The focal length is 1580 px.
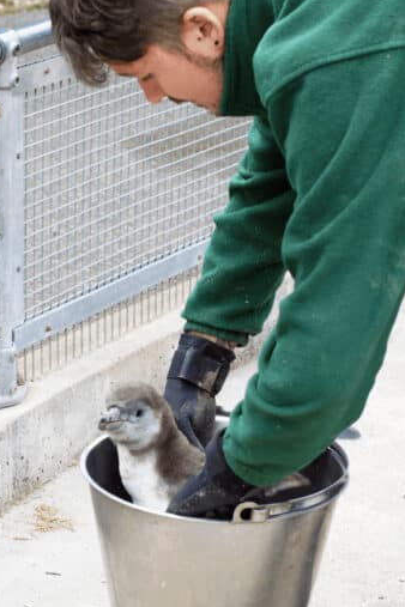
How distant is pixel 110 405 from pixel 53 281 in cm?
139

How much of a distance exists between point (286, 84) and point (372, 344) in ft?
1.37

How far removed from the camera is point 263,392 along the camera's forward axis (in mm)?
2497

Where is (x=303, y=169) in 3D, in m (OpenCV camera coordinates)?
(0.15, -0.20, 2.37)

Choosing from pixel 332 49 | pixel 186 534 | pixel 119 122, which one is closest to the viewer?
pixel 332 49

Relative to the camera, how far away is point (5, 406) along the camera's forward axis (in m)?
4.29

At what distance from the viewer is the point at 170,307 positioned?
5.13 metres

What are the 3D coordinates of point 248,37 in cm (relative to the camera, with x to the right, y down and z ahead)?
(7, -42, 253)

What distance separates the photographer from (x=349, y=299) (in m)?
2.38

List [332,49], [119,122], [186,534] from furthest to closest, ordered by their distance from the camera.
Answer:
[119,122] → [186,534] → [332,49]

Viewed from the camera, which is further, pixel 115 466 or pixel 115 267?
pixel 115 267

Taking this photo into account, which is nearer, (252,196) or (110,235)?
(252,196)

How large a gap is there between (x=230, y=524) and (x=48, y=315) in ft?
5.40

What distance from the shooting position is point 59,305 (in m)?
4.44

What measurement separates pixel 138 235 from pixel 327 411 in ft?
7.76

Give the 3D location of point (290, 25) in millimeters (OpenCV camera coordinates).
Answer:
(131, -413, 2359)

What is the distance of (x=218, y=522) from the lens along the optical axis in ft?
9.34

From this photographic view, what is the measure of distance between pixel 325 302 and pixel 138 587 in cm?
88

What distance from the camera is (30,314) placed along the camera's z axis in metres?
4.37

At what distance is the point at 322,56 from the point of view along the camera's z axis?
2.31m

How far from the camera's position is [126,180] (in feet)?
15.2

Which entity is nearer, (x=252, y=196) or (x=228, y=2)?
(x=228, y=2)

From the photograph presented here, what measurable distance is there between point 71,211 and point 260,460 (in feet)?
6.36
